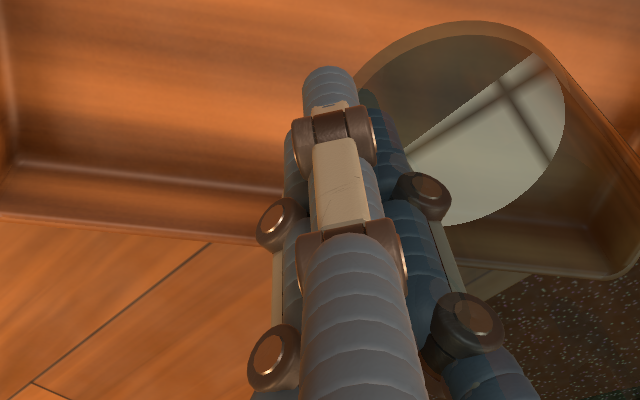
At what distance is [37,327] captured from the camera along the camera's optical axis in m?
0.330

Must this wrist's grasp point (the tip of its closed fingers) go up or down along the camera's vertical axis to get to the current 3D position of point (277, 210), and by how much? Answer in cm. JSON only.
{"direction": "down", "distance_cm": 2.1}

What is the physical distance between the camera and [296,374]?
0.118 meters

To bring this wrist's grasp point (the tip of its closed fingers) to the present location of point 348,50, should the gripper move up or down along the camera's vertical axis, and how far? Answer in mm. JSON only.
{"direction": "up", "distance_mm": 40}

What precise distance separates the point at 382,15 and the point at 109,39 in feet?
0.335

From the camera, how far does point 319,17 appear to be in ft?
0.730

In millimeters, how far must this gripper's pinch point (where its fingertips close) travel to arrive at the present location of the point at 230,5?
78

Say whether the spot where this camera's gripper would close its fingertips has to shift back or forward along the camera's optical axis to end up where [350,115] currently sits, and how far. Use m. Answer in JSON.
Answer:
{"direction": "back", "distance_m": 0.040}

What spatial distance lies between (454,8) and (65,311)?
25.0cm

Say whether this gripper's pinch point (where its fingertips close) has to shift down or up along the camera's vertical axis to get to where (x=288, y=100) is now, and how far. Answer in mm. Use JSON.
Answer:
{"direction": "up", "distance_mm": 23}

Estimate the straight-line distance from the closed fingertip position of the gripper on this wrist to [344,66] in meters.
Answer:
0.070

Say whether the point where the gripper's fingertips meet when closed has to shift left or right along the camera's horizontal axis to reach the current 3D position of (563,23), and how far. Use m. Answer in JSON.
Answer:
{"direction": "right", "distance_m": 0.088}

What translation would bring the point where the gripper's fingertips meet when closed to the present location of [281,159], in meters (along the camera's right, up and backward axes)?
(-0.022, 0.000, -0.086)

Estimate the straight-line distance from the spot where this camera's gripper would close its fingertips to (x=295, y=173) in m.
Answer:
0.020

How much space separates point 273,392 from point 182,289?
0.209 m

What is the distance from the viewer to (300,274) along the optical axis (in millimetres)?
102

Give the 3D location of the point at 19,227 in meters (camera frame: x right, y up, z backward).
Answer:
(-0.143, -0.013, -0.285)

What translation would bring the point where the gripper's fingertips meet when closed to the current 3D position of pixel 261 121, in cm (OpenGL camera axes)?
(-3.0, 1.5, -7.4)

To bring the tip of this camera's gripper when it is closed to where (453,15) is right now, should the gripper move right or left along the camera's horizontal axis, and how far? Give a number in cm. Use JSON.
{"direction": "right", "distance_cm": 4.5}

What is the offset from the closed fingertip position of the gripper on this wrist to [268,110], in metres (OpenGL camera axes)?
(-0.027, 0.019, -0.071)
